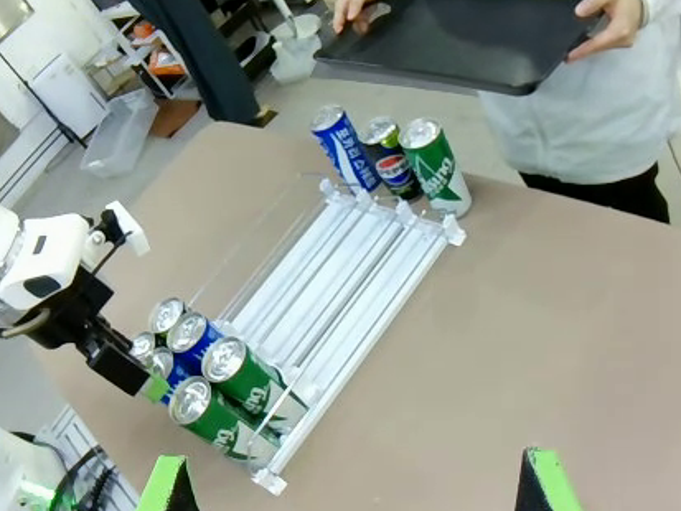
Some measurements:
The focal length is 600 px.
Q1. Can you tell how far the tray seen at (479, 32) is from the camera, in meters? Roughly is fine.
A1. About 0.64 meters.

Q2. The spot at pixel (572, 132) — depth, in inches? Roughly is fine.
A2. About 32 inches.

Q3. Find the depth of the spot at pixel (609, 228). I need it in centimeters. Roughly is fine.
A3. About 64 centimeters.

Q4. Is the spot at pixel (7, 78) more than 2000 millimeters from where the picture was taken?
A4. Yes.

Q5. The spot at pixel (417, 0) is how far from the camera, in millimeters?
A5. About 748 millimeters.

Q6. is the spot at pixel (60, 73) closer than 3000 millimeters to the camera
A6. No.

